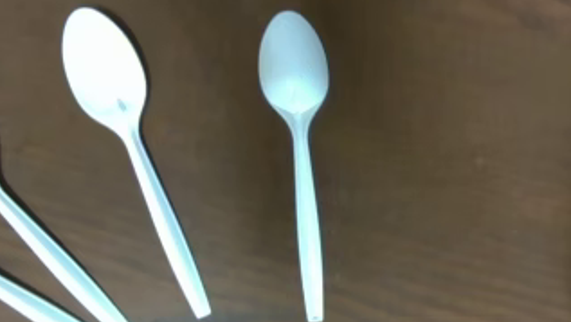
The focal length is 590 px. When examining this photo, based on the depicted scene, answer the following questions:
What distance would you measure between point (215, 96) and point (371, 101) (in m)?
0.085

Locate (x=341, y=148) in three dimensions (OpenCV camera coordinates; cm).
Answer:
(3.0, -0.6, 31.9)

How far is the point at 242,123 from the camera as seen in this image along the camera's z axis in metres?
0.317

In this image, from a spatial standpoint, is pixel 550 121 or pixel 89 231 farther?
pixel 550 121

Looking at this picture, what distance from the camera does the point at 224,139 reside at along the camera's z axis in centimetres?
31.5

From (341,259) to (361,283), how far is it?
0.016 m

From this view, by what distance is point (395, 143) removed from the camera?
322 mm

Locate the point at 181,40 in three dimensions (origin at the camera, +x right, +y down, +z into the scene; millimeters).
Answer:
(-56, -65, 324)

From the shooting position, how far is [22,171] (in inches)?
11.96

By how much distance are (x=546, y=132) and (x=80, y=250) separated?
262 millimetres

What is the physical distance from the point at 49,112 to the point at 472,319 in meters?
0.250

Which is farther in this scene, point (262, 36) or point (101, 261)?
point (262, 36)

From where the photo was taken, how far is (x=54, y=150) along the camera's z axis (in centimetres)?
30.7

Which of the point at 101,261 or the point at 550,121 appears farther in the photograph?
the point at 550,121

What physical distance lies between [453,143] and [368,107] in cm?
5.1

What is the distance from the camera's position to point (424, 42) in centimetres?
33.4

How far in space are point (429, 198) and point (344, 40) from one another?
99 mm

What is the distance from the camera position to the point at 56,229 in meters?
0.300

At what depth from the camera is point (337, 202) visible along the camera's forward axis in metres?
0.313

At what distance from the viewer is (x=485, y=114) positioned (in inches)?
12.95

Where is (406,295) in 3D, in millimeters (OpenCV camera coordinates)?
(64, 72, 306)
